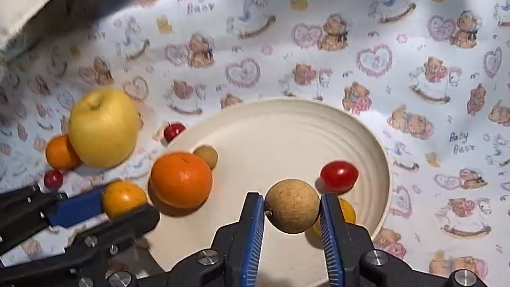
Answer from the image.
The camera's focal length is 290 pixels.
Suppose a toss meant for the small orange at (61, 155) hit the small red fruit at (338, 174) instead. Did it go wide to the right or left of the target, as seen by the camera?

Right

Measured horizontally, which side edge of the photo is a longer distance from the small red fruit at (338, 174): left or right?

Left

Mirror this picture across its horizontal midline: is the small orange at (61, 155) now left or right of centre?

Left

